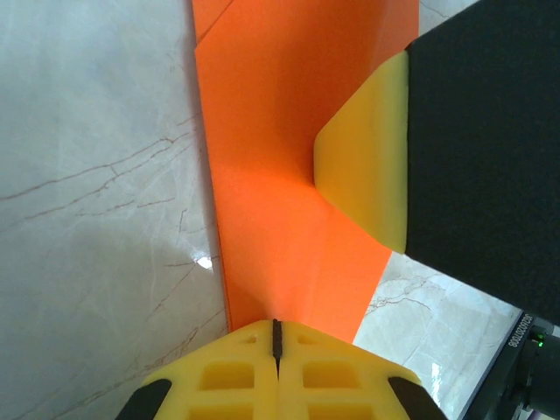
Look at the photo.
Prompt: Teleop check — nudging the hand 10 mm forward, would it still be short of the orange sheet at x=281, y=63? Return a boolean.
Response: True

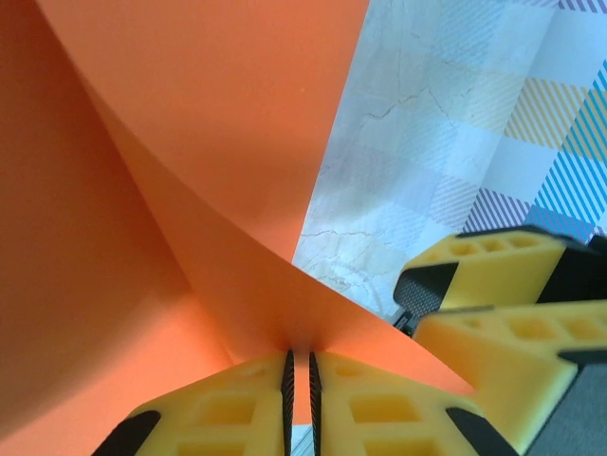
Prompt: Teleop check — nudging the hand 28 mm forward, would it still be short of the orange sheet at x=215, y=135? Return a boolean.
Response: False

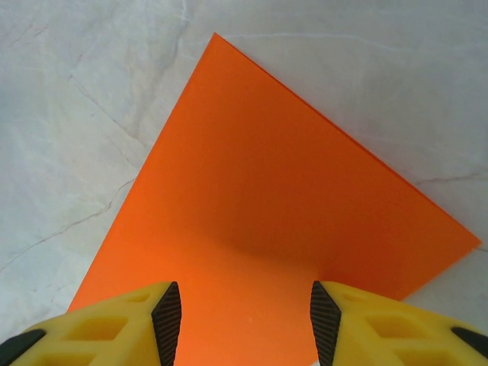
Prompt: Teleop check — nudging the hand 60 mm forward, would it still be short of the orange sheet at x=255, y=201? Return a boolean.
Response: False

